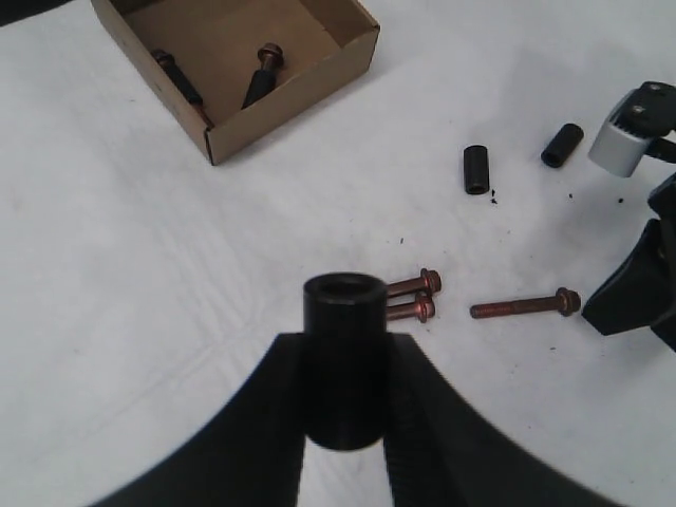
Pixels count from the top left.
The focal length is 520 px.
> Give me the range from the camera to pixel [284, 266].
Options: 8.6 inches | 3.4 inches | 13.6 inches | 5.4 inches
13.6 inches
> I'm wondering how far pixel [284, 266] is from pixel [340, 338].
Options: 18.6 inches | 36.0 inches | 9.6 inches | 69.4 inches
9.6 inches
> Do you think pixel [621, 301] or pixel [461, 200] is closer to the camera?
Options: pixel [621, 301] | pixel [461, 200]
pixel [621, 301]
> Please compare pixel [340, 338] and pixel [41, 485] and say which is nearer to the camera.
Options: pixel [340, 338] | pixel [41, 485]
pixel [340, 338]
> Estimate how far from the lens pixel [88, 335] is.
Options: 12.5 inches | 5.9 inches
12.5 inches
> I want to know how far pixel [563, 334] is from the camera.
Options: 21.8 inches | 8.8 inches | 13.9 inches
13.9 inches
> need distance pixel [41, 485] to pixel [621, 301]
Options: 7.7 inches | 13.2 inches | 22.8 inches
13.2 inches
